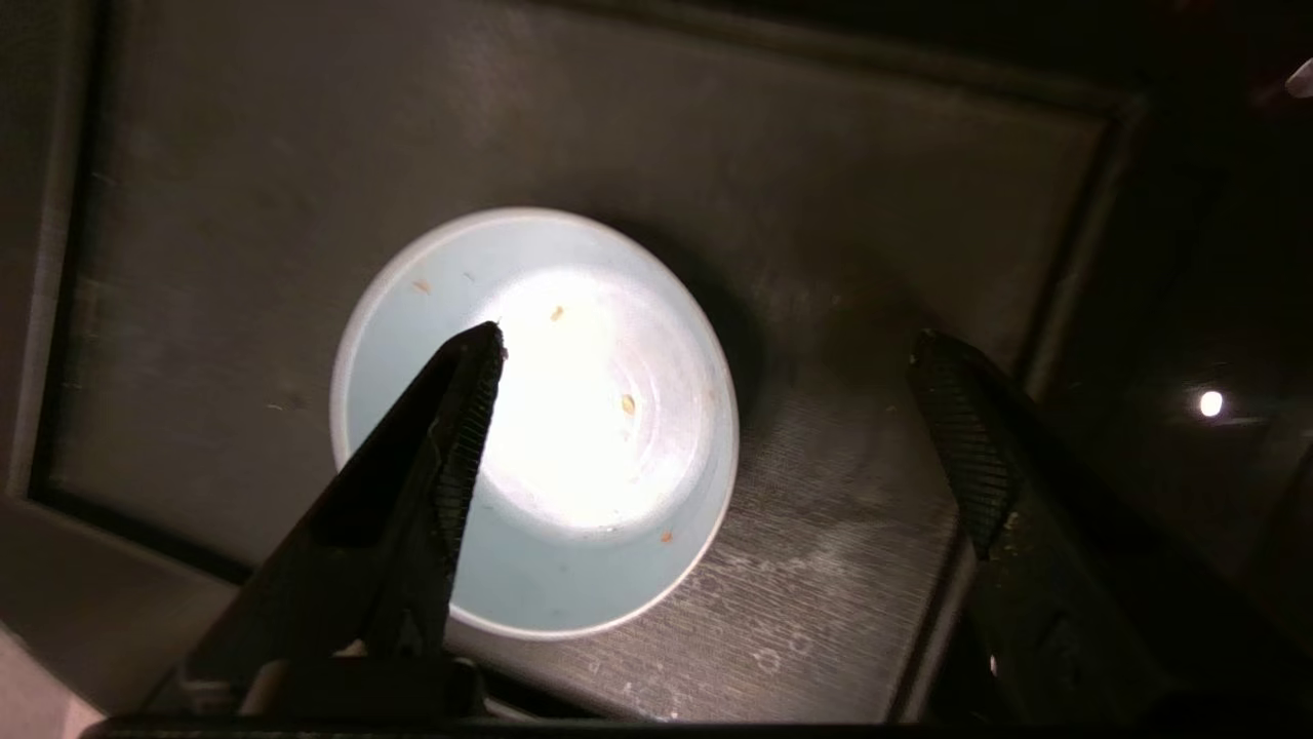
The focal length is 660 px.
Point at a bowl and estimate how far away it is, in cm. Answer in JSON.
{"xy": [608, 468], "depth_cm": 23.3}
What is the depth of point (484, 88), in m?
0.235
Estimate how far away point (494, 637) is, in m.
0.245
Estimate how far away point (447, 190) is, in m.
0.240
